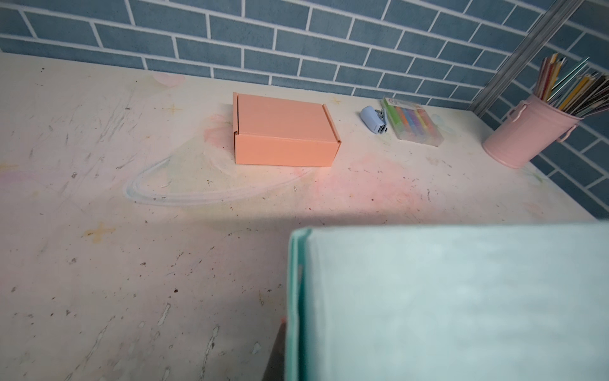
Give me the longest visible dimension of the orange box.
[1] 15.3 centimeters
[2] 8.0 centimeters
[1] 15.3 centimeters
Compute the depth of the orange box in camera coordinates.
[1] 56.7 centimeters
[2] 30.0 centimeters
[2] 30.0 centimeters
